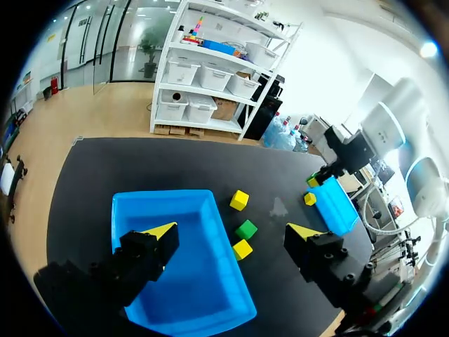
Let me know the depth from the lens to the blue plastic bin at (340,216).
Around 36.8 cm.
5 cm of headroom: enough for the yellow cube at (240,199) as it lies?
Yes.
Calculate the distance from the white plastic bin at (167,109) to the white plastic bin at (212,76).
Around 54.4 cm.
